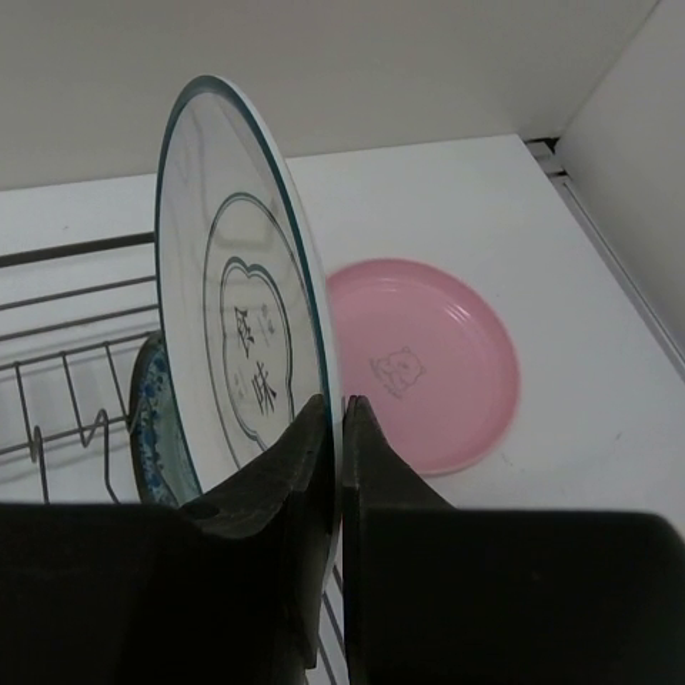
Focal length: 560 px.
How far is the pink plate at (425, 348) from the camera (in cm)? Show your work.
Actual span: about 19.5 cm
Opposite edges: (411, 262), (446, 472)
Span in the image = sqrt((446 - 411)^2 + (472 - 262)^2) = 213 px
Distance = focal length * actual span / span in the image = 560 * 19.5 / 213 = 51.3 cm
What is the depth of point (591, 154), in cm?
70.3
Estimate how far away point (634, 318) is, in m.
0.597
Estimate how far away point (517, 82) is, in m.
0.612
